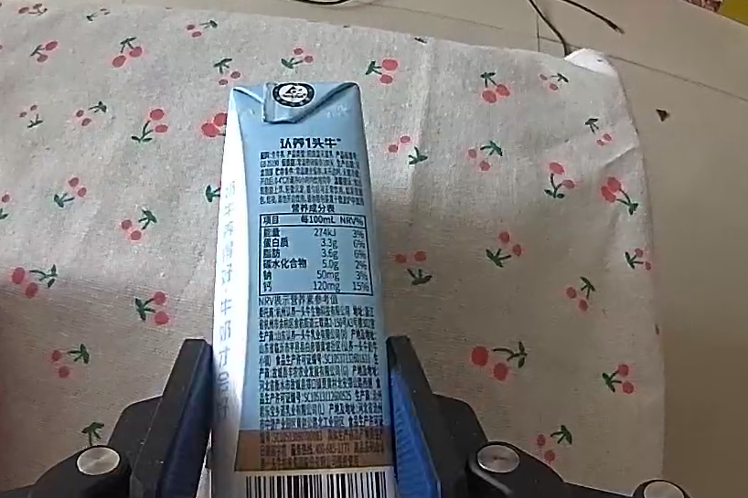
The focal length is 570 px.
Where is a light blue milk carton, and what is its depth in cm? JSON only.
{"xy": [302, 416], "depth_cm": 9.7}
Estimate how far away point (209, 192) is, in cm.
19.6
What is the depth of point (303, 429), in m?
0.10
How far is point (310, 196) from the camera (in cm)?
12.4
